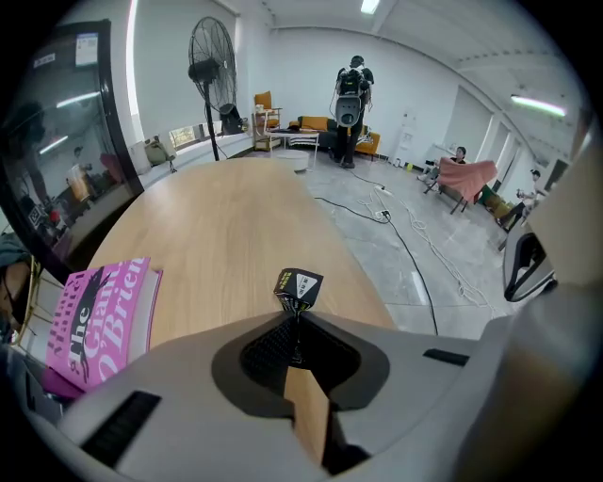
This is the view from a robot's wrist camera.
Straight-line distance, the spot at column 397, row 142 to the light wooden oval desk @ column 217, row 227, in m? Answer: 3.76 m
Is the spot at column 259, row 145 nearer to the camera than the light wooden oval desk @ column 217, row 227, or the other way round? Answer: the light wooden oval desk @ column 217, row 227
From the camera, how far is the spot at column 397, row 142, in m? Answer: 2.34 m
closer one? the spot at column 268, row 308 / the spot at column 225, row 126 Answer: the spot at column 268, row 308
the spot at column 360, row 160 vs the spot at column 316, row 171, which is further away Answer: the spot at column 360, row 160
